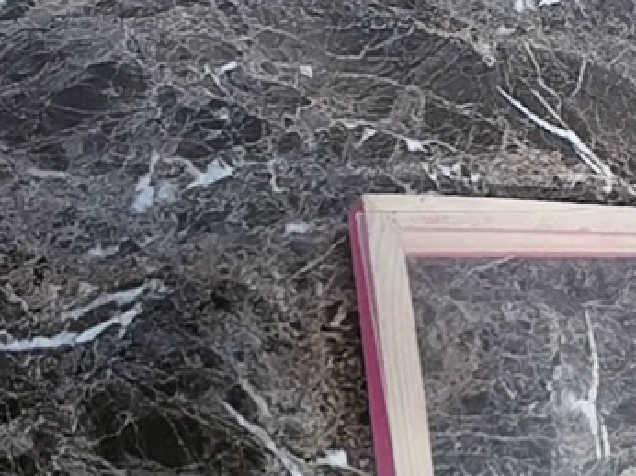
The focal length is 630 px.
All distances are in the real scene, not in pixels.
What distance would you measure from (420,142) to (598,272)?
109mm

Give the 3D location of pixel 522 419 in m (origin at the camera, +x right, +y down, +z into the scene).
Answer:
(0.088, 0.077, 0.252)

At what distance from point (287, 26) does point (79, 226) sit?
0.459ft

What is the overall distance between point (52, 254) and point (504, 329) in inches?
7.50

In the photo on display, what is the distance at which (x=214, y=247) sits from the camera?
24.6 centimetres

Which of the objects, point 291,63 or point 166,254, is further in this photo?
point 291,63

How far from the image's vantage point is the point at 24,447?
19.9cm

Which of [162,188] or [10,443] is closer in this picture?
[10,443]

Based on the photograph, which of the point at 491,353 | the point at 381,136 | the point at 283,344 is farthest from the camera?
the point at 381,136

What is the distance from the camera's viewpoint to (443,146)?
0.293 m

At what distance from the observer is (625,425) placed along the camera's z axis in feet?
0.867

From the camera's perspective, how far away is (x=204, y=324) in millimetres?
233

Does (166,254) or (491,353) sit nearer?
(166,254)

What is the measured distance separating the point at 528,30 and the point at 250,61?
0.558ft

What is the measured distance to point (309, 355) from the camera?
239mm

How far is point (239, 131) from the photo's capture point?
26.8cm

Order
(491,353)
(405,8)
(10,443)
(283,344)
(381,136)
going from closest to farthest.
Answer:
(10,443) < (283,344) < (491,353) < (381,136) < (405,8)

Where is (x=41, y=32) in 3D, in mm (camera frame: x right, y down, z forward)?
(-127, -96, 262)

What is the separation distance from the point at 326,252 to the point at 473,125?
0.106 m

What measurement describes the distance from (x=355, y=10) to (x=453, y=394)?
196 millimetres

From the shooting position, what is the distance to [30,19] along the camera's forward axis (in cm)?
26.3

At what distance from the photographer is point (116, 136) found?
252mm

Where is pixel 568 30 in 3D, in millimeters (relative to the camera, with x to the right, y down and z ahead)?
(154, -130, 356)
